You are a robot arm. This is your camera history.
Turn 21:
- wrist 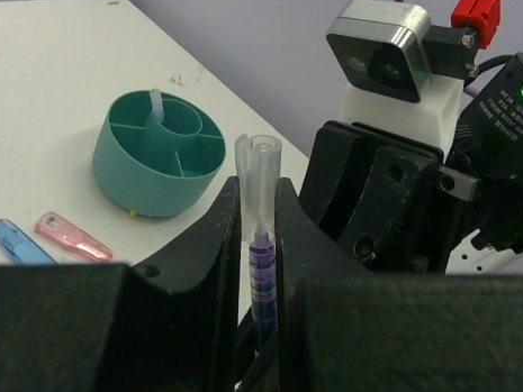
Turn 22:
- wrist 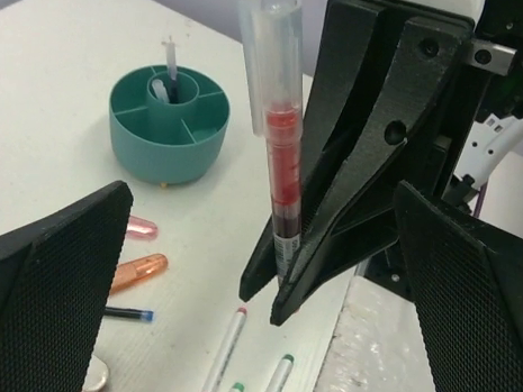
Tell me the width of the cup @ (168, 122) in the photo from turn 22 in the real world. 160 mm.
